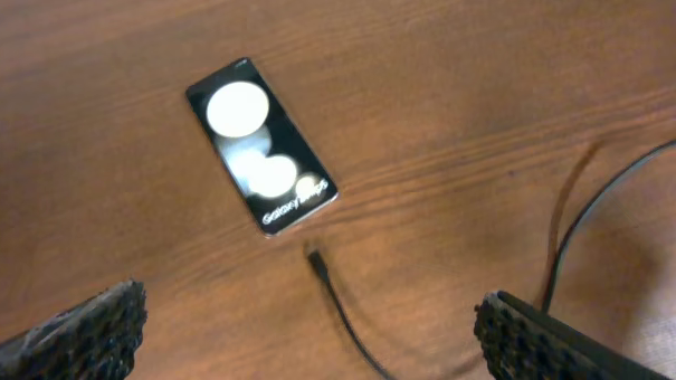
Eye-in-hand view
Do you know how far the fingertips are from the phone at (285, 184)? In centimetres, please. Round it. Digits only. 21
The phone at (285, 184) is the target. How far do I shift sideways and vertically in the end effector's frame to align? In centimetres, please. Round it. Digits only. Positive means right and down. -3, 6
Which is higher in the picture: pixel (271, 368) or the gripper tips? the gripper tips
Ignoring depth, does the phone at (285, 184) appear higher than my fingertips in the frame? yes
